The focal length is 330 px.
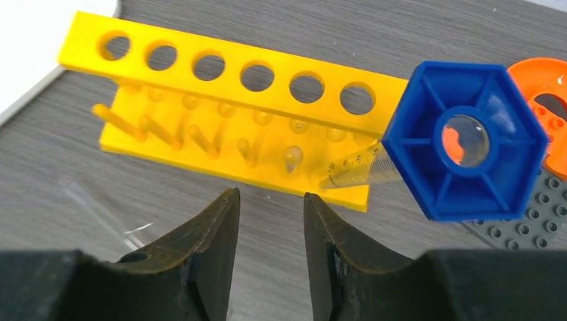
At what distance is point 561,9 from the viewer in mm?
325

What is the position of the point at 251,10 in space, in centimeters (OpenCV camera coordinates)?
(-3.1, -14.4, 31.5)

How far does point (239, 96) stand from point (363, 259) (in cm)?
14.9

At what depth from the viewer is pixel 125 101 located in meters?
0.280

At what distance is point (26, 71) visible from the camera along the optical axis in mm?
293

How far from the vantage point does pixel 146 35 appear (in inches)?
8.21

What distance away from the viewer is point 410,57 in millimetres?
307

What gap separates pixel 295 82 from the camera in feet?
0.973

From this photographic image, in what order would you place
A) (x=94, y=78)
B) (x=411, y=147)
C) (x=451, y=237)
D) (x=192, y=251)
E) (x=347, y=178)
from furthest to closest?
(x=94, y=78) → (x=451, y=237) → (x=347, y=178) → (x=411, y=147) → (x=192, y=251)

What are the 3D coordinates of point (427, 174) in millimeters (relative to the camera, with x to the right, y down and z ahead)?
(47, 5, 108)

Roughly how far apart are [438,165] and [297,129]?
177 millimetres

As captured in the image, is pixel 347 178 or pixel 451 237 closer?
pixel 347 178

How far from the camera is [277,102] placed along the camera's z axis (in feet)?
0.657

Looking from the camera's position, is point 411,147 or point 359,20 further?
point 359,20

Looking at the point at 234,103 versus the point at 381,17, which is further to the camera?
the point at 381,17

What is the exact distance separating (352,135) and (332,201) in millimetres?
56

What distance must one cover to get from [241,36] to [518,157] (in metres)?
0.260

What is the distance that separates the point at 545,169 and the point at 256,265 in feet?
0.823

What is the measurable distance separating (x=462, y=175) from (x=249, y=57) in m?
0.147

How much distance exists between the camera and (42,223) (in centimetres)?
27.2

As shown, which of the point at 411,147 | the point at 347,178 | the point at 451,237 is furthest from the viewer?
the point at 451,237

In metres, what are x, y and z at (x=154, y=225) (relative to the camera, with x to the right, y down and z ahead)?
(-0.109, 0.055, 0.273)

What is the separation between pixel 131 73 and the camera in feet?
0.668
